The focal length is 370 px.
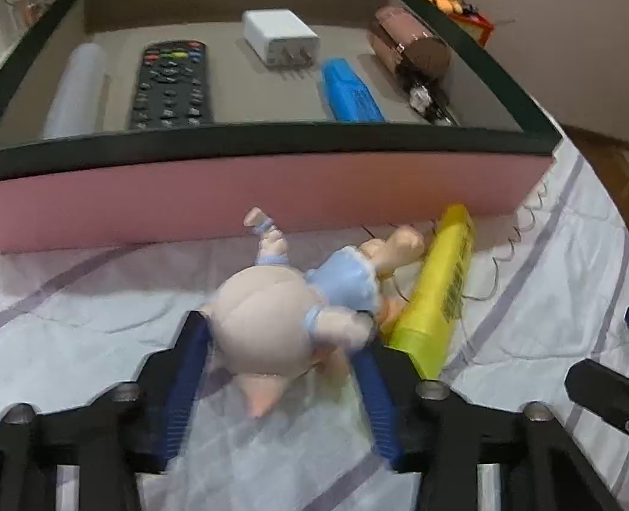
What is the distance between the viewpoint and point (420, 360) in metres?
0.125

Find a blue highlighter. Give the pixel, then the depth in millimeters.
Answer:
[350,99], 196 millimeters

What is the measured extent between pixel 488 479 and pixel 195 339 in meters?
0.125

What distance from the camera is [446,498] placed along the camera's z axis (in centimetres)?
5.3

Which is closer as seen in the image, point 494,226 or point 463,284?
point 463,284

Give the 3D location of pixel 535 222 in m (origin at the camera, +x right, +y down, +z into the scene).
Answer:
(0.135, -0.017, 0.198)

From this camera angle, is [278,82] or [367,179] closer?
[367,179]

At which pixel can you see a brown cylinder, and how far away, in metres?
(411, 48), 0.215 metres

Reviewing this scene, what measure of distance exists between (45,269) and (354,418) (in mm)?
138

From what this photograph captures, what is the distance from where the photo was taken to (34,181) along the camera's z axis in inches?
3.98

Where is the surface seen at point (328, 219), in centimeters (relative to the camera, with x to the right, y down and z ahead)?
(0.6, -1.6, 16.2)

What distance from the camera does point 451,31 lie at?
0.710 feet

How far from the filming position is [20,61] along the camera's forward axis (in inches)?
5.02

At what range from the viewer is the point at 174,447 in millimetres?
70

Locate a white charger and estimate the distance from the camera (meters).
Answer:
(281, 35), 0.211 meters

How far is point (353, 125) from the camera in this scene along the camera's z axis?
0.123m

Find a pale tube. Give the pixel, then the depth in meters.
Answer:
(78,90), 0.155 meters

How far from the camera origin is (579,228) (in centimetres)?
20.4

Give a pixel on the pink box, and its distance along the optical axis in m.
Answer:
[248,196], 0.137 m

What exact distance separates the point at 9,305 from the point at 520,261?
0.803 ft

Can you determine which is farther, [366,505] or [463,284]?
[463,284]

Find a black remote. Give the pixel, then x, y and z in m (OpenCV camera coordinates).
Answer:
(172, 84), at (-0.076, -0.093, 0.177)

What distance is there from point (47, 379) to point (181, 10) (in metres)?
0.285
